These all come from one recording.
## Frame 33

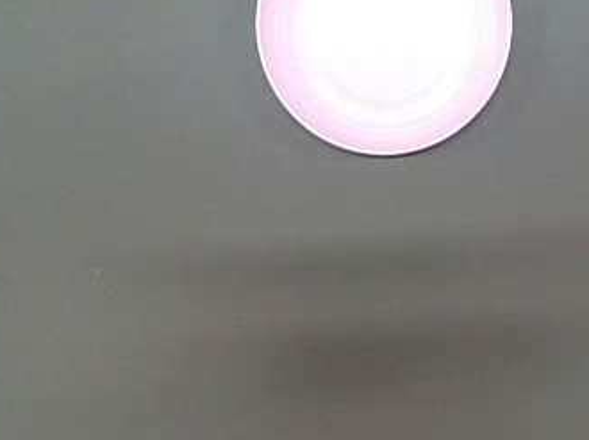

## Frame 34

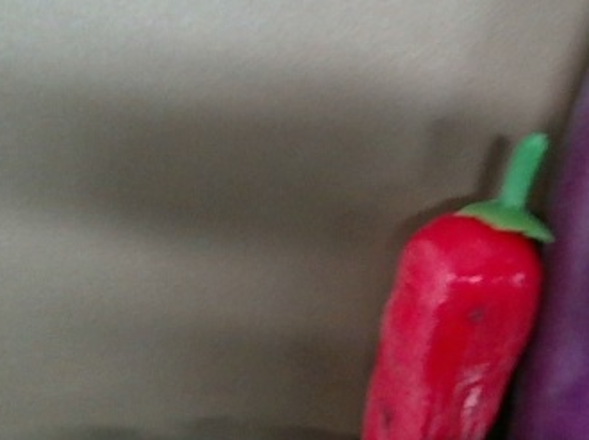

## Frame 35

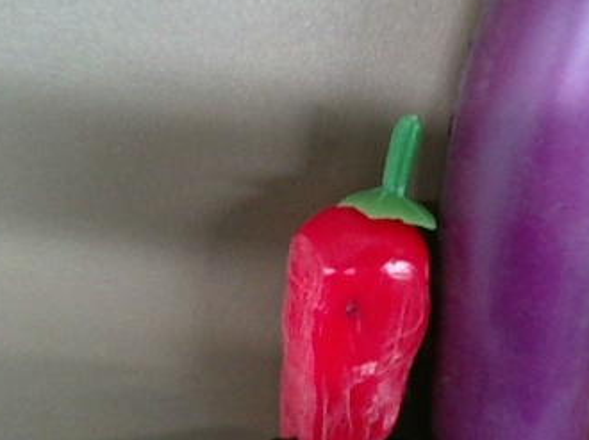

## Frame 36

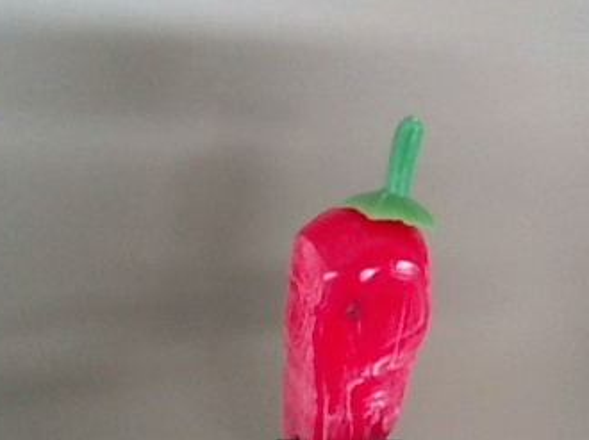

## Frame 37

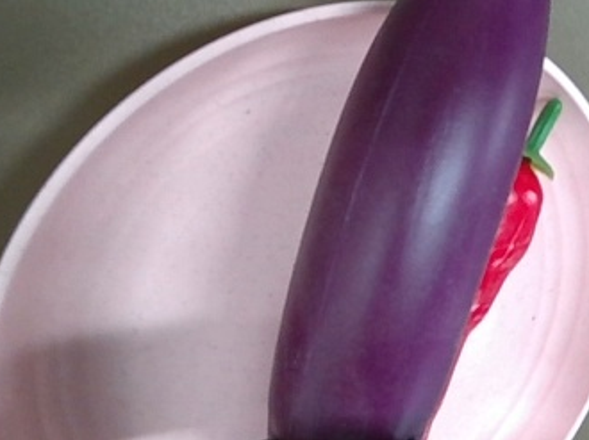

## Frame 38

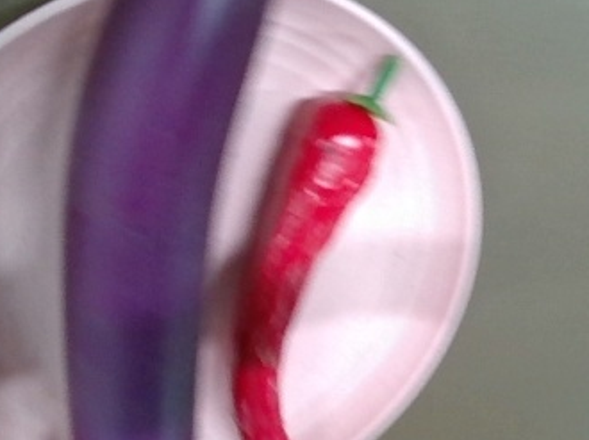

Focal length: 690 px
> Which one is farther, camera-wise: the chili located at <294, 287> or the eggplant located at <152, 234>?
the chili
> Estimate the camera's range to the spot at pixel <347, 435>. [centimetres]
~28.7 centimetres
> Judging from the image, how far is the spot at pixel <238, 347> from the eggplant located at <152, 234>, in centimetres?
~7.7 centimetres
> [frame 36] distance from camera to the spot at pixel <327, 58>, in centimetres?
~27.7 centimetres
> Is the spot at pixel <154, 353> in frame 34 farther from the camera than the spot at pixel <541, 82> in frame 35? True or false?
true
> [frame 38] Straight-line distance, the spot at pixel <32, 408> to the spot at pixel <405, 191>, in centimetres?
~15.1 centimetres
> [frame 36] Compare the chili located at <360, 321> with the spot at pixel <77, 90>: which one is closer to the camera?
the chili located at <360, 321>
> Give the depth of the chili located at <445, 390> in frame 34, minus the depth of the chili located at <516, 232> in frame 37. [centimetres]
-5.7 centimetres
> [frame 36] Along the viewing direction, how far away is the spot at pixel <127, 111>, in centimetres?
~26.9 centimetres
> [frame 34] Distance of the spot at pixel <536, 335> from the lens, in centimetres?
~14.6 centimetres
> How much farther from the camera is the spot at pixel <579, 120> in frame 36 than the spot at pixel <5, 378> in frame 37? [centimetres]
13.5 centimetres
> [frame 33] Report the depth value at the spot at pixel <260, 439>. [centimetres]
~63.2 centimetres
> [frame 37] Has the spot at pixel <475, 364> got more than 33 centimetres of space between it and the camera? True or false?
false
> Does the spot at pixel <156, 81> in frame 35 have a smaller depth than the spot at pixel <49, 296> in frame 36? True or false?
true
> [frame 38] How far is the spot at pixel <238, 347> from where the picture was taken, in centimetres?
~25.3 centimetres
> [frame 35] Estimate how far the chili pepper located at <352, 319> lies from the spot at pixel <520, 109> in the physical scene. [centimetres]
~5.2 centimetres
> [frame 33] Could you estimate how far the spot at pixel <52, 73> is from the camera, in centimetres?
~60.3 centimetres
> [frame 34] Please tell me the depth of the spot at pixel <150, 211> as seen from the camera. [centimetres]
~15.8 centimetres
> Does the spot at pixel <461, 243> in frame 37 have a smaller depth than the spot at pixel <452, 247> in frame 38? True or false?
true
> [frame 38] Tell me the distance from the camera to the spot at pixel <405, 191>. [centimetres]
~26.5 centimetres
